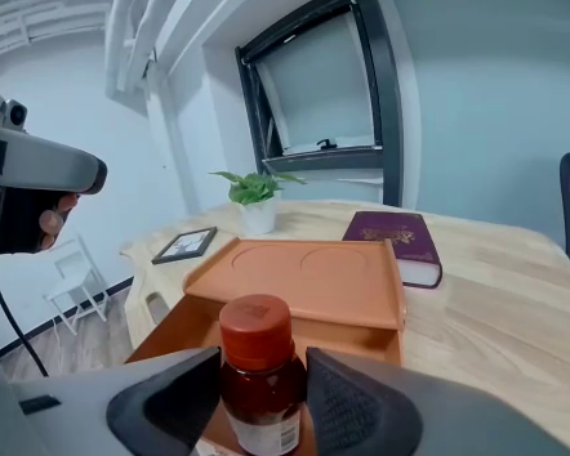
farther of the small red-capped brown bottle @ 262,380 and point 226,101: Point 226,101.
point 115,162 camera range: 1.48 meters.
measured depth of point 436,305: 0.22 meters.
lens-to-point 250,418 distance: 0.07 meters.
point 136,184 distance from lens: 1.64 meters.
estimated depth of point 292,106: 1.28 meters.
